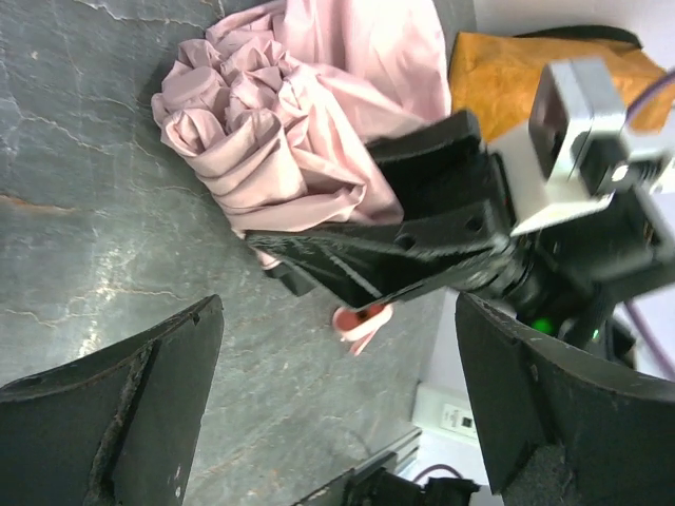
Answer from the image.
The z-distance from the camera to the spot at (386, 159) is 0.220 metres.
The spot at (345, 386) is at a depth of 0.428 metres.
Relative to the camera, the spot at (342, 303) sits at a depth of 0.234 metres.
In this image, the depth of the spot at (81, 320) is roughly 0.163 metres.
